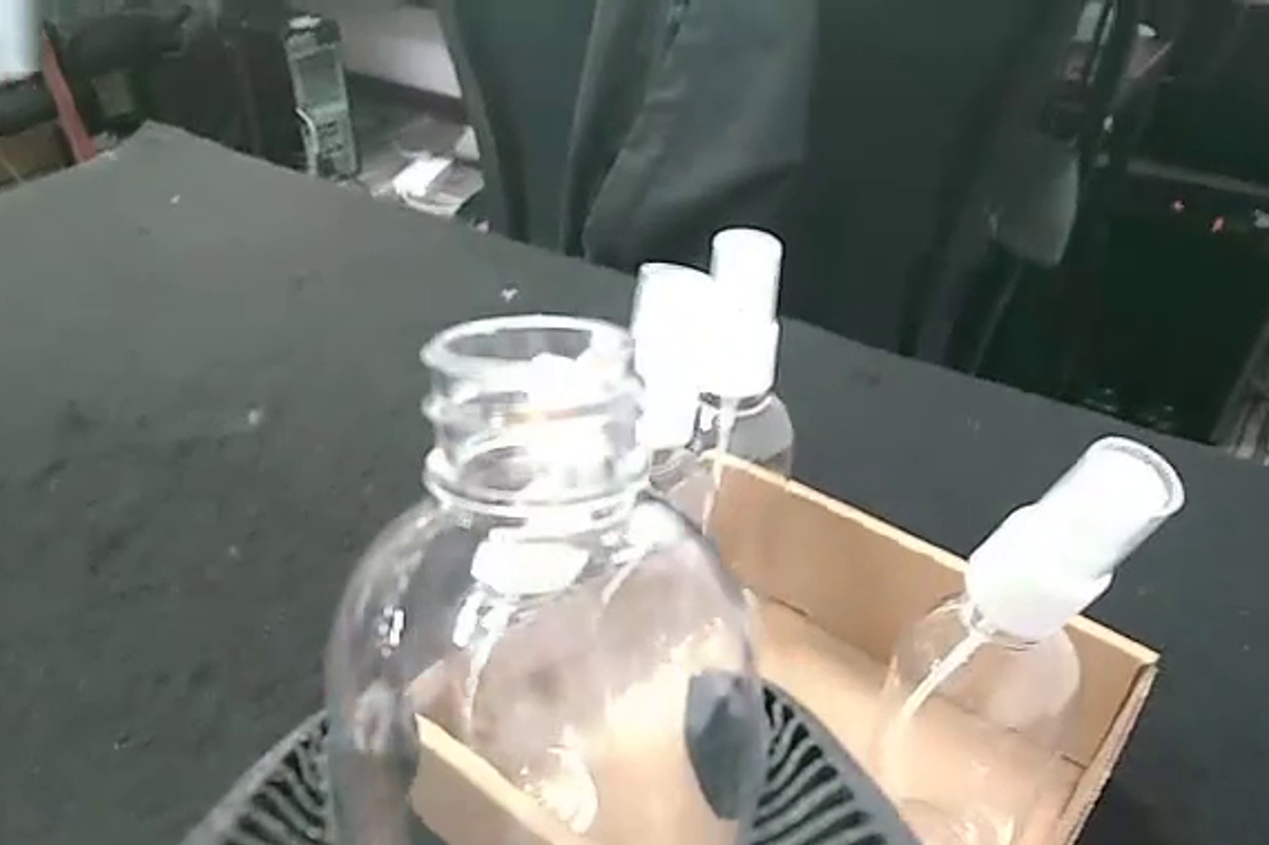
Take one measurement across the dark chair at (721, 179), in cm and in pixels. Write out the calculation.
Physical size ≈ 39.7 cm
Endpoints: (487, 179), (1002, 179)
Size in pixels = 1002 − 487 = 515 px
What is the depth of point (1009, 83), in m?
0.69
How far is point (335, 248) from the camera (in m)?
0.51
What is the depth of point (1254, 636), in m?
0.33
